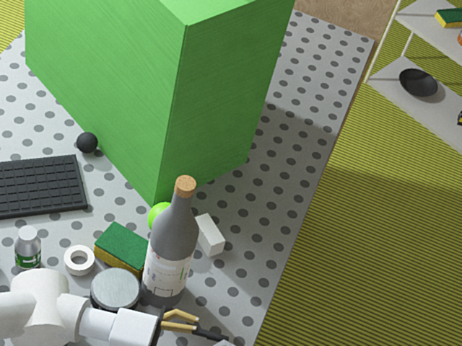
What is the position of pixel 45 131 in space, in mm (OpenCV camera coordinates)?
(-374, -84, 1572)

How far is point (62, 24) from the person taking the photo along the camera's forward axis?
4.826 ft

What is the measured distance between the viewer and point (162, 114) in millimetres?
1319

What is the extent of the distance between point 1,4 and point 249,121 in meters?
1.728

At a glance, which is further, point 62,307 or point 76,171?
point 76,171

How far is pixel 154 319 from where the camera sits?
1.204 m

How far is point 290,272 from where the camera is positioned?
2349 millimetres

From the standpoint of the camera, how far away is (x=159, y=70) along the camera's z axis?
1268 millimetres

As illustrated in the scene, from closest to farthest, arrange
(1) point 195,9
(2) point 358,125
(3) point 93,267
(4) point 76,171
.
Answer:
(1) point 195,9
(3) point 93,267
(4) point 76,171
(2) point 358,125

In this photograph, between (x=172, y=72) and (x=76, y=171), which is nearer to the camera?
(x=172, y=72)

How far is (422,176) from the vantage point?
106.86 inches

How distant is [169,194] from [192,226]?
0.922 feet

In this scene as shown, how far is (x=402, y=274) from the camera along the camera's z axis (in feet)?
7.941

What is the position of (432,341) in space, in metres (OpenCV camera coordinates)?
(0.590, 0.493, 2.283)

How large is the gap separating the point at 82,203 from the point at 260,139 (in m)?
0.422

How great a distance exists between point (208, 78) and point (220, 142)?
0.209 m

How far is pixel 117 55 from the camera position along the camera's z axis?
4.445 feet
